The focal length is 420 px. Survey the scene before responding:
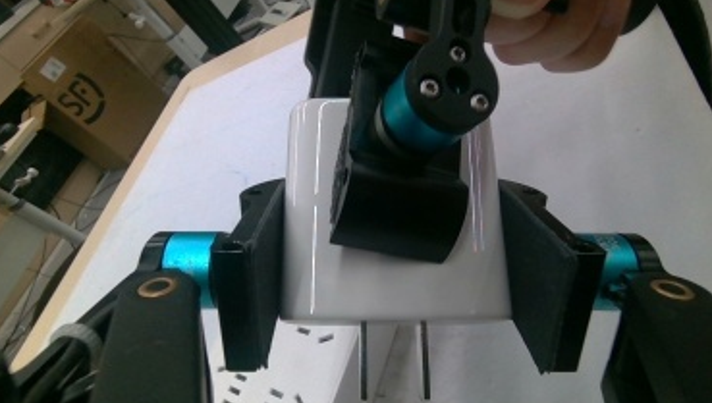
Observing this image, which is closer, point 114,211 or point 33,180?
point 114,211

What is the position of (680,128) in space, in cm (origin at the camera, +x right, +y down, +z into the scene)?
(15.1, -3.4, 19.6)

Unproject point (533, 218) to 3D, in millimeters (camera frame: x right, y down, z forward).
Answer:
(36, 4, 85)

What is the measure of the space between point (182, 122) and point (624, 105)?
0.483 meters

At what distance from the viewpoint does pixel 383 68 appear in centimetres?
8.2

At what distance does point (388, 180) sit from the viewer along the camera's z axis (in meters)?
0.076

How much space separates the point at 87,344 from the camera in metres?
0.066

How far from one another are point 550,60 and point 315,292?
0.113 meters

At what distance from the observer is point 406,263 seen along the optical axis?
0.090 meters

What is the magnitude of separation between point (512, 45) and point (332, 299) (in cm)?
10.3

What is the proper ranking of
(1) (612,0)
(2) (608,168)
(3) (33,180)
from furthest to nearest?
(3) (33,180) → (2) (608,168) → (1) (612,0)

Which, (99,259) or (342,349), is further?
(99,259)

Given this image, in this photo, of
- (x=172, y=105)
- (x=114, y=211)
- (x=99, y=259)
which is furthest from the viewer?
(x=172, y=105)

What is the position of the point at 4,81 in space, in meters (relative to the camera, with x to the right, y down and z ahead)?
(-1.648, -0.561, 1.941)

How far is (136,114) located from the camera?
224.2cm

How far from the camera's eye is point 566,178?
0.210m

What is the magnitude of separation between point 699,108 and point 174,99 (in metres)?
0.601

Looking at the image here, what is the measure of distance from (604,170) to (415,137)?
0.169 metres

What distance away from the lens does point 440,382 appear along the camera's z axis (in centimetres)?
18.1

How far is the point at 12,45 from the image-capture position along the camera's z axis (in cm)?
198.2

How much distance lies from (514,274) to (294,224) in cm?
5.0

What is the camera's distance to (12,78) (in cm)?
196.8
